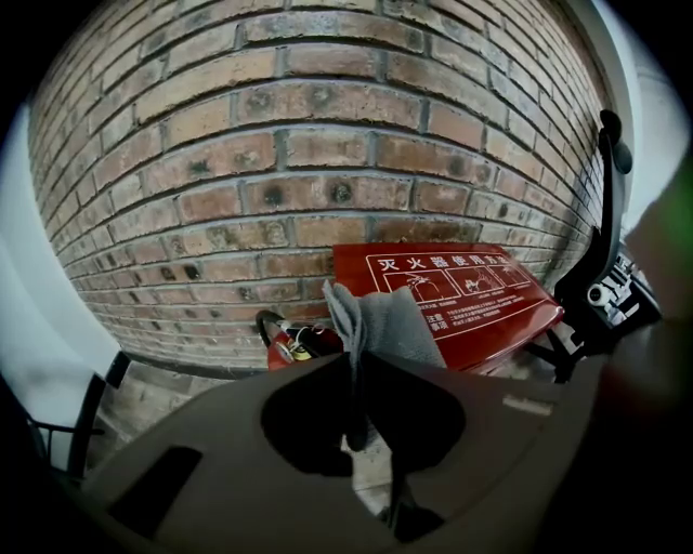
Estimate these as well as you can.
Does the gap between the lens and the cloth at x=379, y=322 exceed 5 cm?
A. Yes
B. No
A

The spot at x=225, y=180 is how far from the camera?
A. 17.1 cm
B. 32.2 cm
A

How far off is the cloth at x=379, y=322 from the box at x=461, y=299?
A. 11.2 cm
B. 16.3 cm
C. 23.6 cm
D. 34.1 cm
A

For this image, determine the depth of the spot at x=282, y=140.
A. 15.9 cm
B. 7.6 cm
A

What's the 3D distance the spot at x=282, y=140 to the spot at x=220, y=318?
A. 8.8 cm
B. 14.4 cm
C. 38.1 cm
D. 23.4 cm
C

distance from camera to the box at x=461, y=299?
A. 3.4 cm
B. 16.1 cm
C. 9.6 cm
D. 5.7 cm
B

